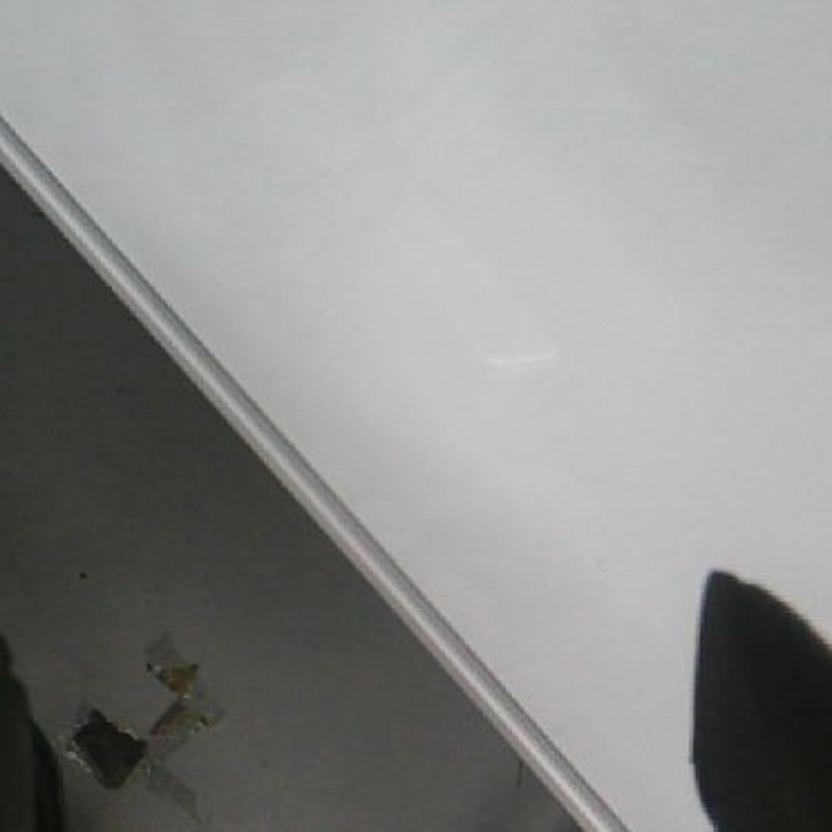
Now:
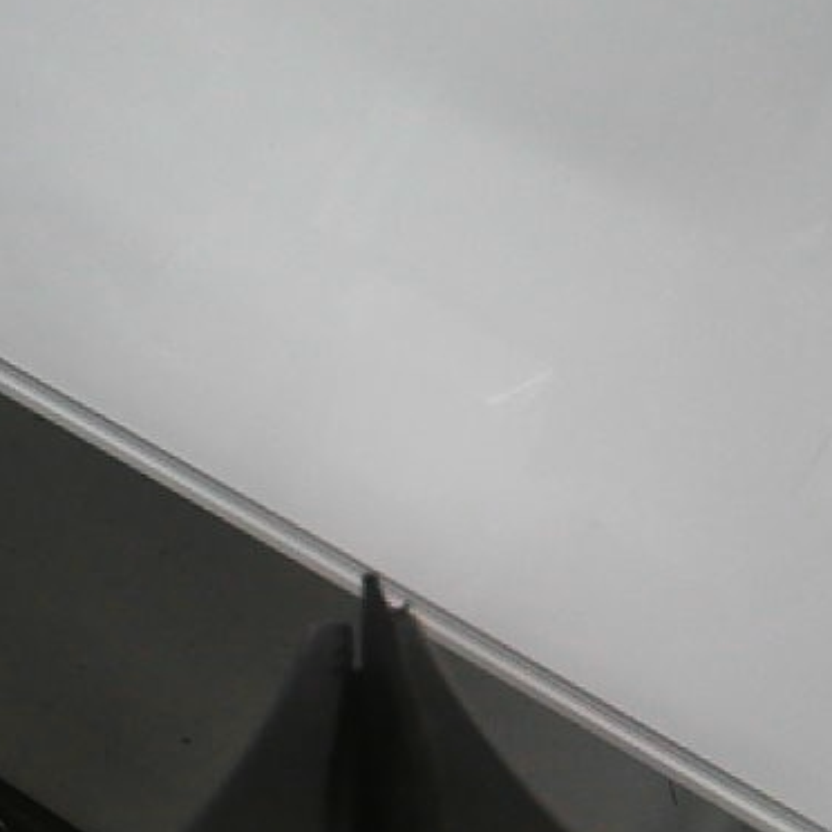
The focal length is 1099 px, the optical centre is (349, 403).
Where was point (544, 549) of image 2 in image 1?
[536, 562]
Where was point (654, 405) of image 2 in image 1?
[706, 472]
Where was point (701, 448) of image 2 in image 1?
[735, 528]
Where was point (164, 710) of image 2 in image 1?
[71, 539]
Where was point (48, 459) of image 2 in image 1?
[34, 258]
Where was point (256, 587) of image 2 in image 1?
[197, 453]
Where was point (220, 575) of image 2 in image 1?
[166, 431]
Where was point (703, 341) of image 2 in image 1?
[784, 429]
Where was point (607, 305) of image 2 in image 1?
[702, 359]
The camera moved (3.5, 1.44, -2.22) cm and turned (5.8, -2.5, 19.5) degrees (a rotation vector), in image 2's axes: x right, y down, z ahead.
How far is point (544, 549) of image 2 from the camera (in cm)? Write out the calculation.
In image 1: (536, 562)
Lens distortion: small
Without the rotation = (536, 562) rotated by (-5.8, 2.5, -19.5) degrees = (651, 595)
Disparity in x = 651 - 544 = 107 px
Pixels from centre = 651 - 349 = 302 px
Depth = (focal length × move right - pixels from centre × move ahead) / disparity = (1099 × 3.5 - 302 × (-2.22)) / 107 = (3846.5 - (-670.44)) / 107 = 4516.94 / 107 = 42.2 cm
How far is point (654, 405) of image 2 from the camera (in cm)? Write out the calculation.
In image 1: (706, 472)
Lens distortion: small
Without the rotation = (706, 472) rotated by (-5.8, 2.5, -19.5) degrees = (783, 450)
Disparity in x = 783 - 654 = 129 px
Pixels from centre = 783 - 349 = 434 px
Depth = (focal length × move right - pixels from centre × move ahead) / disparity = (1099 × 3.5 - 434 × (-2.22)) / 129 = (3846.5 - (-963.48)) / 129 = 4809.98 / 129 = 37.3 cm
